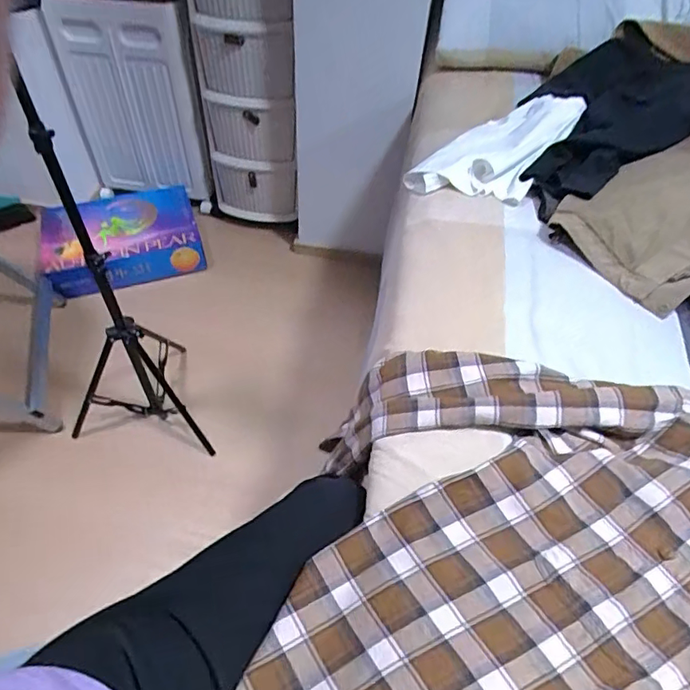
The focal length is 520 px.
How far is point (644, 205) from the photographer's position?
32.29 inches

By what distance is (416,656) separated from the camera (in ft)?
1.514

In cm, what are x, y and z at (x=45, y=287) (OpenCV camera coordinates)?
(-94.1, -18.0, 160.6)

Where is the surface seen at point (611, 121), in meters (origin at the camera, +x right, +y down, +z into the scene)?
(0.450, -0.378, 0.919)

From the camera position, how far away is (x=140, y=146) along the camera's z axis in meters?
2.132

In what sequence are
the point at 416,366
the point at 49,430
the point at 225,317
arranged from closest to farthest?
1. the point at 416,366
2. the point at 49,430
3. the point at 225,317

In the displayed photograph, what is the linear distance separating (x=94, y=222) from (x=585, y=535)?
178.8 centimetres

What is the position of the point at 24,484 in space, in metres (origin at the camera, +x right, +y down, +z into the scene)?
(-0.765, 0.333, 1.205)

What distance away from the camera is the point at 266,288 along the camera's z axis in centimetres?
163.5

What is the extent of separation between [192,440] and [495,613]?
93.3cm

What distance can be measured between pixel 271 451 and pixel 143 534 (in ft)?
1.088

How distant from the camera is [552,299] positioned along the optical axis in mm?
770

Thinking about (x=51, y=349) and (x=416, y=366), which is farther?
(x=51, y=349)

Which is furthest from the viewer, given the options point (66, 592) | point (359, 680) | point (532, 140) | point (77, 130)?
point (77, 130)

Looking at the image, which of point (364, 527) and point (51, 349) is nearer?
point (364, 527)

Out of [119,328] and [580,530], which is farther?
[119,328]

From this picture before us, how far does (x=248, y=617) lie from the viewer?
49.3cm

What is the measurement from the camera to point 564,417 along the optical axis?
59.3 cm

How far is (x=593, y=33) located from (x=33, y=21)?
5.133 ft

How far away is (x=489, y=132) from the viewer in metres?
1.011

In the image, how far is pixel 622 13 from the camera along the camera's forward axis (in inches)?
44.29

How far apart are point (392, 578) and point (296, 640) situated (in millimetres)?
108

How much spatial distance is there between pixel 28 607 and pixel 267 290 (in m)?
1.013
